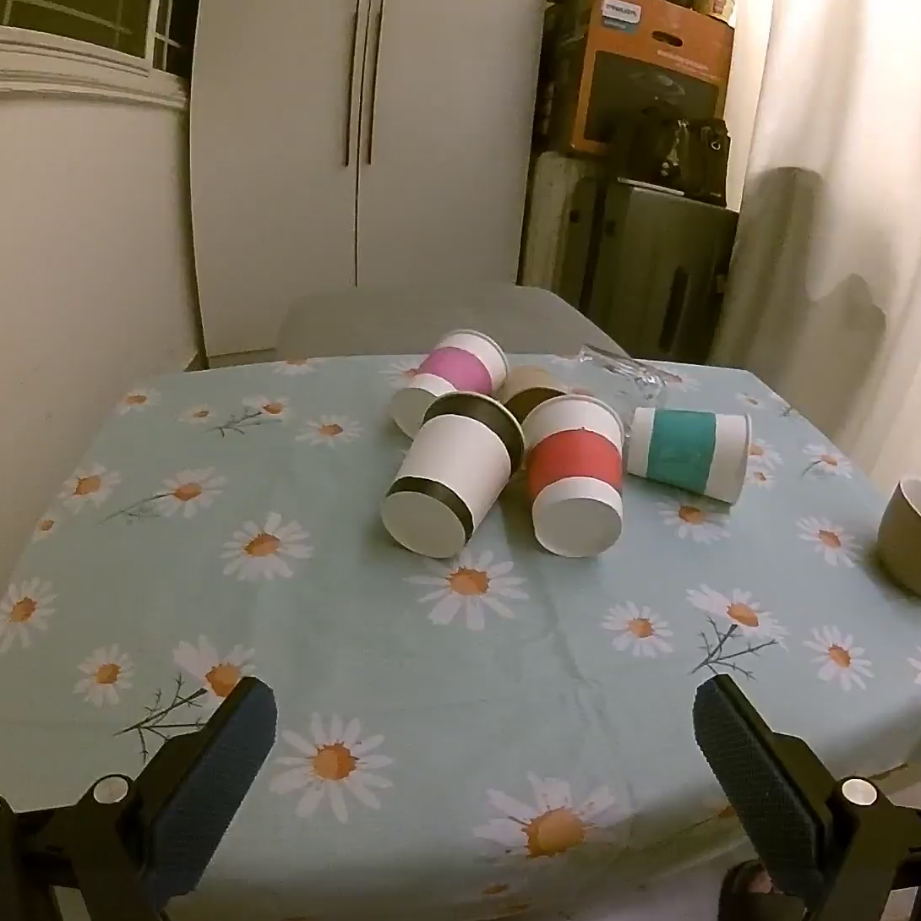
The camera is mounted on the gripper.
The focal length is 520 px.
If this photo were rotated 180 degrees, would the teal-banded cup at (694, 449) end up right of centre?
No.
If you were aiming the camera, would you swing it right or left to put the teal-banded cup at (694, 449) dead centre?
Right.
